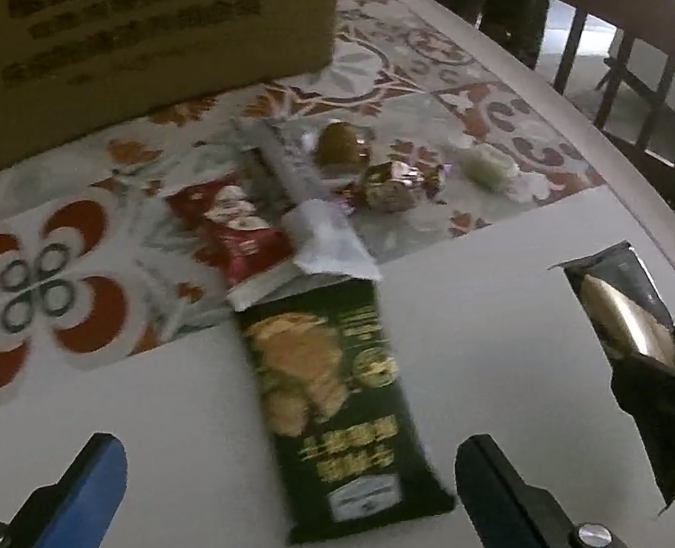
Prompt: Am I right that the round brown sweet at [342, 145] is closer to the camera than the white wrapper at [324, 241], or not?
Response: no

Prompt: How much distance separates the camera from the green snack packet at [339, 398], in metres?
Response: 0.142 metres

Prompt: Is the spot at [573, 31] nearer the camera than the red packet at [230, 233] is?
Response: no

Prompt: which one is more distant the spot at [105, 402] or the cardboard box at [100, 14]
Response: the cardboard box at [100, 14]

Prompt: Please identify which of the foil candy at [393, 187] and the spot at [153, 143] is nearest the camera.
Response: the foil candy at [393, 187]

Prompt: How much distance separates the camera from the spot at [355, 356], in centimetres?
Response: 15.3 centimetres

